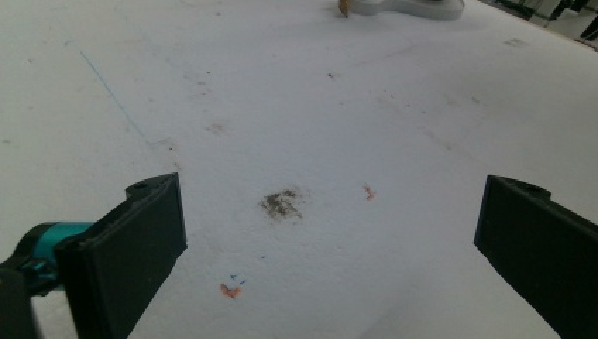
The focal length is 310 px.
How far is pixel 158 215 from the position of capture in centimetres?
7.6

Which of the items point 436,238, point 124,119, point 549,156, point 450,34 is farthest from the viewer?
point 450,34

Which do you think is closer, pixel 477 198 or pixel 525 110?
pixel 477 198

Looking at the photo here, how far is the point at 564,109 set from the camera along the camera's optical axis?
32.4 centimetres

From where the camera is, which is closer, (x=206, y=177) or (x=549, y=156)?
(x=206, y=177)

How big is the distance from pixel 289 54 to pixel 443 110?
0.15 m

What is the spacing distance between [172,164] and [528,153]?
0.28 m

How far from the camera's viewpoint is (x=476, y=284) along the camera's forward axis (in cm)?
15.9

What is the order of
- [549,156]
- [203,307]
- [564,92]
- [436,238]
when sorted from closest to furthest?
[203,307]
[436,238]
[549,156]
[564,92]

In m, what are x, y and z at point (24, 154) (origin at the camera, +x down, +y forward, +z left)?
(-0.008, 0.166, 0.151)

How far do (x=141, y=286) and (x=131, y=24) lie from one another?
0.30 meters

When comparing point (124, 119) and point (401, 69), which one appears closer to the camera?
point (124, 119)

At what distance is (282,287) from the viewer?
141mm

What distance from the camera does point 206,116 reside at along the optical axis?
0.21m

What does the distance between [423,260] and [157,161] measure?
0.525ft

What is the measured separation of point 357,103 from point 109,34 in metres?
0.23

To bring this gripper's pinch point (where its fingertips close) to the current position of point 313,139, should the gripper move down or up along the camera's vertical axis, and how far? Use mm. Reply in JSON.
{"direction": "up", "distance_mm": 29}

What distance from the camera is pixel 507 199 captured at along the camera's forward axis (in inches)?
3.38

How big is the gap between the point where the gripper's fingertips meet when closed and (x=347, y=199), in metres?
0.07

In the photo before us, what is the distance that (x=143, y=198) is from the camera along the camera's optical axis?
74mm

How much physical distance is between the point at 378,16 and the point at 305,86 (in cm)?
24.1

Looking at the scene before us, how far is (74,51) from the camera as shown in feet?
0.80

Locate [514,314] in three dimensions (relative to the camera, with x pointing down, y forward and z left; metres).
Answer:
(0.072, 0.151, -0.107)

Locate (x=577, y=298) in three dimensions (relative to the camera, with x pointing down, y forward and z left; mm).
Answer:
(28, 66, -61)

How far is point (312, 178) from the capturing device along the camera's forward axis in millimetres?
191

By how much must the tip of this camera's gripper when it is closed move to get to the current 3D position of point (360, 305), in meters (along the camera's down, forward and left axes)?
(0.055, 0.027, -0.019)

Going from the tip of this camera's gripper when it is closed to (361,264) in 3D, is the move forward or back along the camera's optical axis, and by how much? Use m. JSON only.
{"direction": "forward", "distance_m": 0.042}
